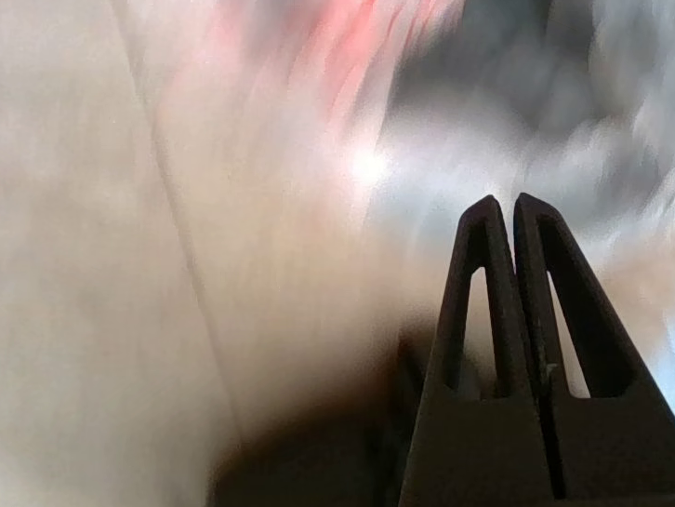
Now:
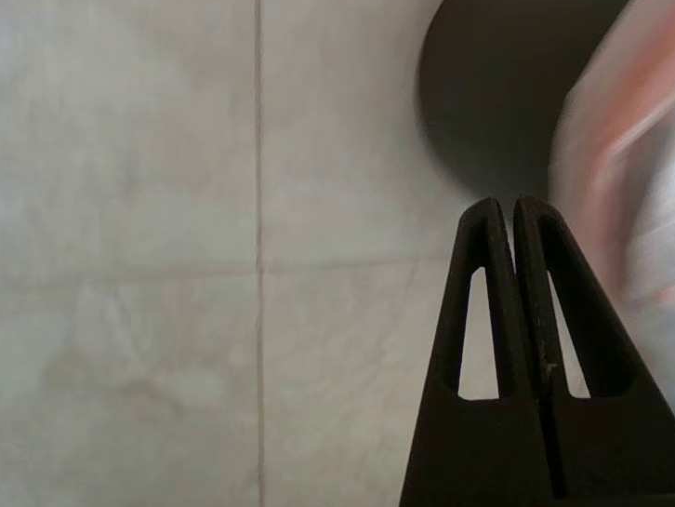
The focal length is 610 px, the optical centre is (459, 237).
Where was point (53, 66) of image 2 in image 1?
out of view
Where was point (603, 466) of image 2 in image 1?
on the gripper
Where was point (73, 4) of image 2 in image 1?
out of view
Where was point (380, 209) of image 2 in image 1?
[273, 4]
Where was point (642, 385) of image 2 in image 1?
on the gripper
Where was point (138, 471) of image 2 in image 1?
[90, 249]
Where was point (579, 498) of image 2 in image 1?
on the gripper
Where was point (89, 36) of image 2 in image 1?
out of view
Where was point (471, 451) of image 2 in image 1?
on the gripper
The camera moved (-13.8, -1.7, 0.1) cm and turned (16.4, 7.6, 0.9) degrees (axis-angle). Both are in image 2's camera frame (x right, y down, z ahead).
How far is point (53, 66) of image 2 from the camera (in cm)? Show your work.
Same point in image 1: out of view, so can't triangulate
Depth ≈ 33.8 cm
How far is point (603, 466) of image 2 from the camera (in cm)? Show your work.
Same point in image 1: it moves with the camera, so can't triangulate
Depth ≈ 7.5 cm
